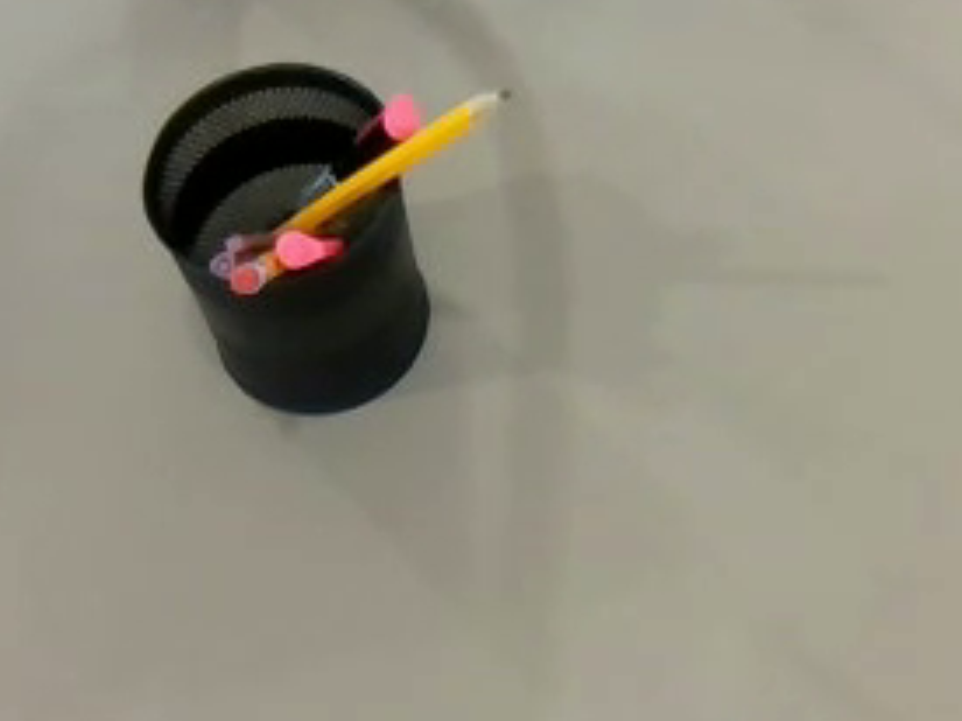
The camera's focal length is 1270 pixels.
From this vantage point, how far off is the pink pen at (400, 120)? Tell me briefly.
Close to 367 millimeters.
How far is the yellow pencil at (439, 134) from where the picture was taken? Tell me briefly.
Maybe 353 millimeters.
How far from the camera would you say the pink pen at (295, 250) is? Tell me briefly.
About 355 millimeters.
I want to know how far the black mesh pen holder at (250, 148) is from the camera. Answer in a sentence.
Its depth is about 422 millimeters.
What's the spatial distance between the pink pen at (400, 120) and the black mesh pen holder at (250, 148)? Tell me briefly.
Estimated: 74 millimeters.
